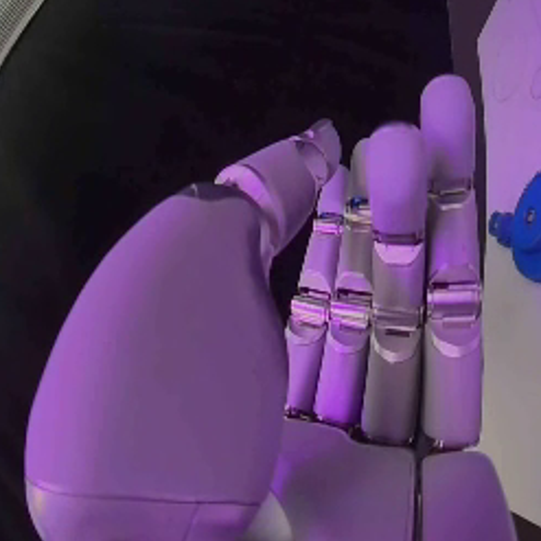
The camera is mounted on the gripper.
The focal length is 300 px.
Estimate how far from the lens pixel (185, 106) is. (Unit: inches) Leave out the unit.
28.4

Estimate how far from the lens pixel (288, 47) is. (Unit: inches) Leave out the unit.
29.4

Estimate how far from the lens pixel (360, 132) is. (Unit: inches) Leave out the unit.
27.0

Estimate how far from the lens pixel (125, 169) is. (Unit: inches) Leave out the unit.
27.2

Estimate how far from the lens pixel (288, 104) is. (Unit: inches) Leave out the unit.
28.0

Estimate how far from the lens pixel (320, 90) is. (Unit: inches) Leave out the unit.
28.2

